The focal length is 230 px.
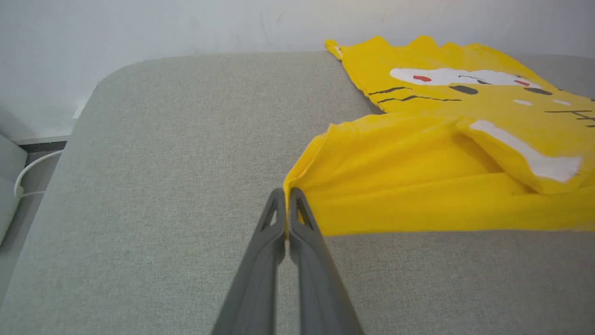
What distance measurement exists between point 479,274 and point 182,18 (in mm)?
645

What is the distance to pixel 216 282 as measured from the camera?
0.211 m

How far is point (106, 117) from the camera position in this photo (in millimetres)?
322

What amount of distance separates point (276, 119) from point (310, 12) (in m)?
0.332

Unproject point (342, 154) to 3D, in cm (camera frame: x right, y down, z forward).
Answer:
(2.5, -0.7, 13.1)

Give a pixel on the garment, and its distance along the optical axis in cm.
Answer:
(419, 186), 14.4 cm

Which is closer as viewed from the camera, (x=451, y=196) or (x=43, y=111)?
(x=451, y=196)

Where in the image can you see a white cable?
[17, 187]

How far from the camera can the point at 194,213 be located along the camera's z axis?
0.239 meters

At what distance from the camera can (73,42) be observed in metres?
0.489

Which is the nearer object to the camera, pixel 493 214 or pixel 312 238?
pixel 312 238

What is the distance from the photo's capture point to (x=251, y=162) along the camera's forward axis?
266 millimetres

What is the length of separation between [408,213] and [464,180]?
5.2 cm

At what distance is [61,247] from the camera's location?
234 millimetres

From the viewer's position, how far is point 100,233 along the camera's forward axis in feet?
0.773

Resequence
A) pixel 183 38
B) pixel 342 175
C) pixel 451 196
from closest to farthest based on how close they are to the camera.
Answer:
pixel 342 175, pixel 451 196, pixel 183 38

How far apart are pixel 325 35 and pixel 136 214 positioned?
51.8cm

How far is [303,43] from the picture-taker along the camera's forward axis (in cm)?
54.7

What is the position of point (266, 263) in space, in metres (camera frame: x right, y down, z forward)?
(-0.009, 0.027, 0.067)
